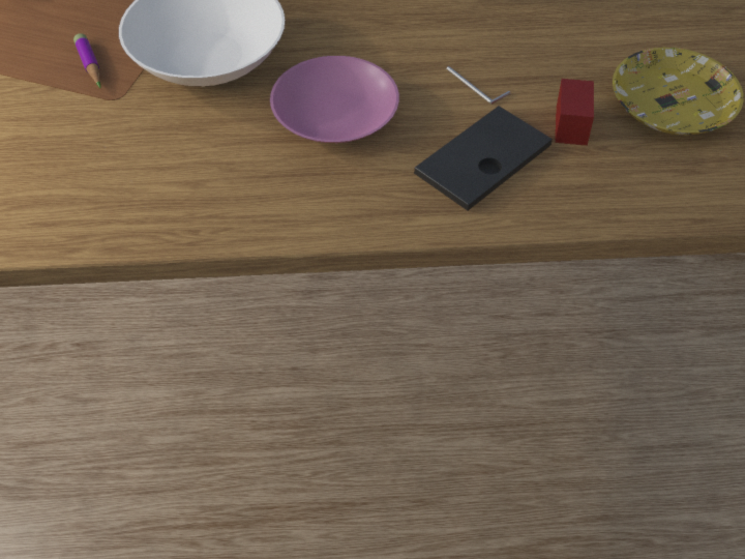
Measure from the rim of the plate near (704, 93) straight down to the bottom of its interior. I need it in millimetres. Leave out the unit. 16
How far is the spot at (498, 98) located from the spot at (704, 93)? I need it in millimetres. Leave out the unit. 228
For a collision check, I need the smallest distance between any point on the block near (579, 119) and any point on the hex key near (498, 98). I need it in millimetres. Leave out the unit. 52
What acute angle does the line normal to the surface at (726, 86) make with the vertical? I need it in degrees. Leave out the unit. 48
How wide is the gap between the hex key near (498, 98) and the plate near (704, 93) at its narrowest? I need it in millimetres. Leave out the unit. 110
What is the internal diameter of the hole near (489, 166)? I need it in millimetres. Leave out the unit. 24
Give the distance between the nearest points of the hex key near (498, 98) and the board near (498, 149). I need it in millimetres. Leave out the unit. 12
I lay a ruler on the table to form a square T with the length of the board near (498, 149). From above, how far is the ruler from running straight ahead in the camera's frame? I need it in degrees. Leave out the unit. 45
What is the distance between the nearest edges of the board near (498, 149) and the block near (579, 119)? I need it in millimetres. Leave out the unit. 6
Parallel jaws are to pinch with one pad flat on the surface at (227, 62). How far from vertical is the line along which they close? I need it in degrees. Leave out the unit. 0
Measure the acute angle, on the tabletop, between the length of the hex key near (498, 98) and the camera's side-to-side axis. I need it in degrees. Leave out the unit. 52
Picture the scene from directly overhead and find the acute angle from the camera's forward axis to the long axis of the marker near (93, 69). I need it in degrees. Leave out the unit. 24
